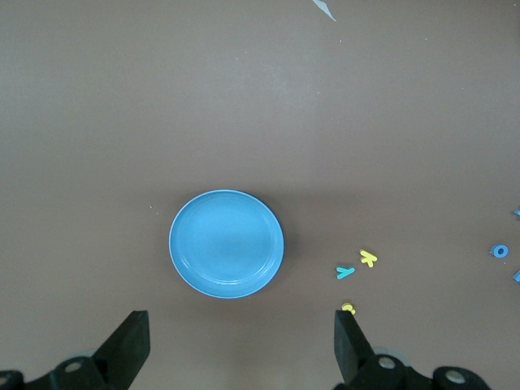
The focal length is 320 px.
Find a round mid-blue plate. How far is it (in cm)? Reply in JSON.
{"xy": [226, 237], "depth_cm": 55.5}
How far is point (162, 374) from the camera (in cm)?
62.6
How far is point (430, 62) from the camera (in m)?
0.496
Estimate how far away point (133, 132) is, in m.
0.526
